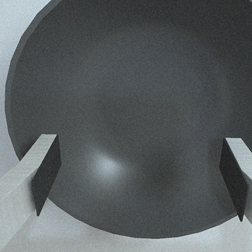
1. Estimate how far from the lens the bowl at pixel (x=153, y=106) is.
It's 19.8 centimeters away.
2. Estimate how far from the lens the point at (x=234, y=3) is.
It's 14.1 centimeters away.
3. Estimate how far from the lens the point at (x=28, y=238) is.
It's 25.8 centimeters away.
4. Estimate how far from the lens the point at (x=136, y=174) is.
It's 21.1 centimeters away.
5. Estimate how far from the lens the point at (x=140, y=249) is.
It's 25.5 centimeters away.
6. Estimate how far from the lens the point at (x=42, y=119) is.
It's 18.3 centimeters away.
